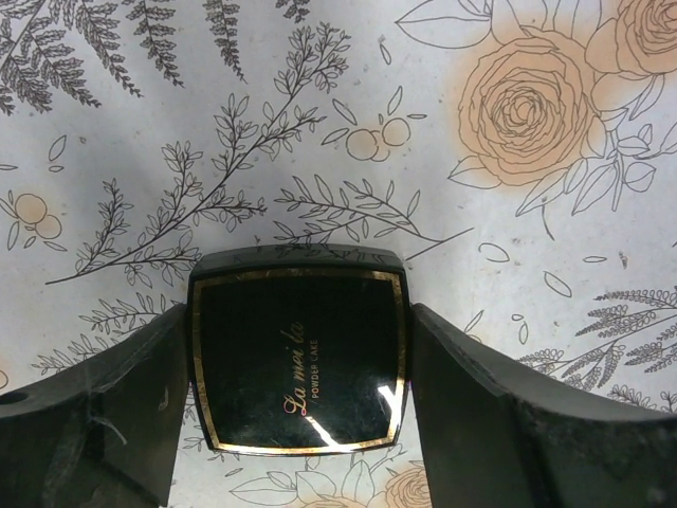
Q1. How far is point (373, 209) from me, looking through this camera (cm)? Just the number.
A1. 14.3

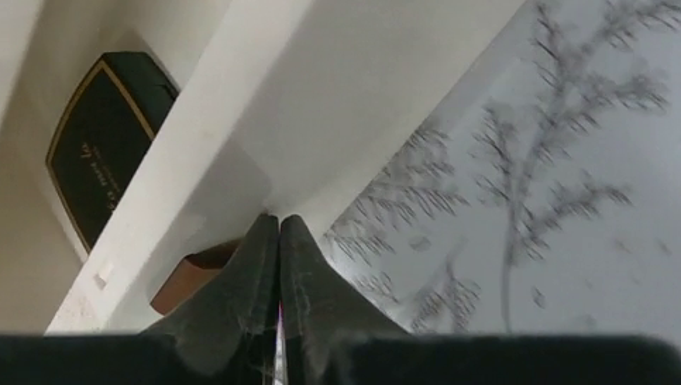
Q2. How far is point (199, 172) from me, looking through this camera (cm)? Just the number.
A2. 12.3

